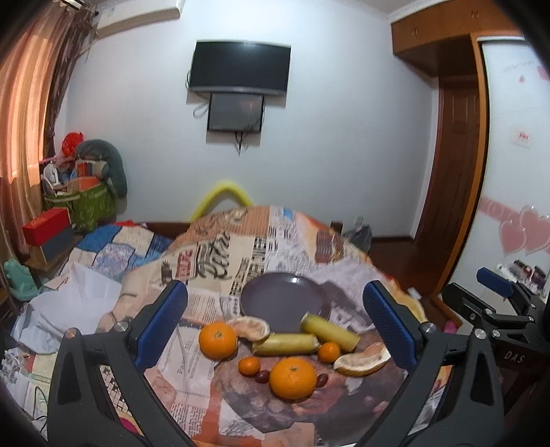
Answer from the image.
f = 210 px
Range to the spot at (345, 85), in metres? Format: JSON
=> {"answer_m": 1.46}
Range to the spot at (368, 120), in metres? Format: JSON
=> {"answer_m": 1.62}
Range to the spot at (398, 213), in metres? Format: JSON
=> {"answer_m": 2.08}
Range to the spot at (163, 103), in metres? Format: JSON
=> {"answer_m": 1.27}
